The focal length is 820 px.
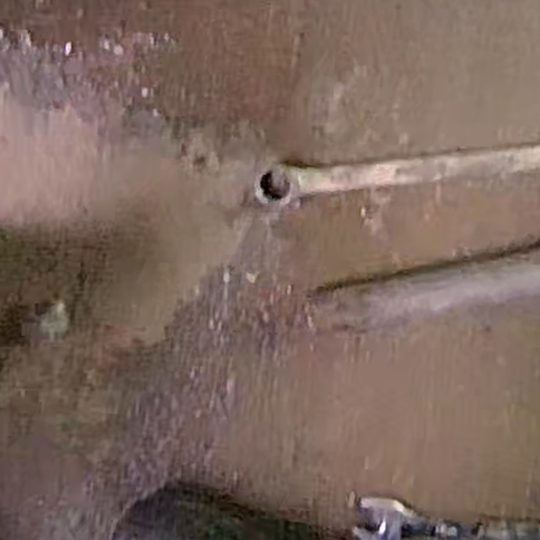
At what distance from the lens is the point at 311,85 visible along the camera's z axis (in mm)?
552

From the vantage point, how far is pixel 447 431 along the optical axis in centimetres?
59.0

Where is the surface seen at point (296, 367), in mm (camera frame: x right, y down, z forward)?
(17, 67, 583)

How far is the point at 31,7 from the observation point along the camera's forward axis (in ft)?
1.768

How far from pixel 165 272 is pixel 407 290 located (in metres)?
0.163

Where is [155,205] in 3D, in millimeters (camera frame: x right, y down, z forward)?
(-80, -45, 563)

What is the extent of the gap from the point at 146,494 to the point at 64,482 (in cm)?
6.1

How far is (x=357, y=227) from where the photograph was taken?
56.4 cm

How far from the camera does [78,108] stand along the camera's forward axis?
554mm

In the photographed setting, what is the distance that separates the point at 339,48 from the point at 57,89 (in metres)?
0.198

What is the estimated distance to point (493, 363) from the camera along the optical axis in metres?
0.582

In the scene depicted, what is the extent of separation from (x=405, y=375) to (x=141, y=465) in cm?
19.6

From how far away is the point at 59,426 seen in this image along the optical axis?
1.917 ft

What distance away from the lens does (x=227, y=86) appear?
55.3 cm

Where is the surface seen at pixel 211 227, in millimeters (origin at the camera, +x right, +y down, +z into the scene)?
(-41, -30, 564)

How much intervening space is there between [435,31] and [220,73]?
0.146m

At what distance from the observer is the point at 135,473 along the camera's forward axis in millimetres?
591

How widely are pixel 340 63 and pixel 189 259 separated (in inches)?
6.68
